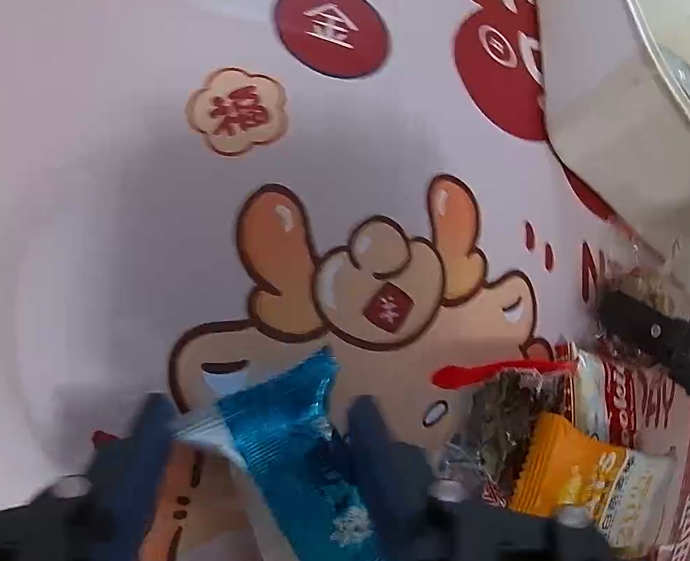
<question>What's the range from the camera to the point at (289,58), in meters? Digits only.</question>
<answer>0.160</answer>
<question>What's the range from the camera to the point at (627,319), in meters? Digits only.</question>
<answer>0.171</answer>
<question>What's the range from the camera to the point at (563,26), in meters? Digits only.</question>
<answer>0.210</answer>
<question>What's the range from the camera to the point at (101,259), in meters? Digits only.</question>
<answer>0.118</answer>
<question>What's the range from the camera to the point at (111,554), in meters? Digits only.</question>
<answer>0.053</answer>
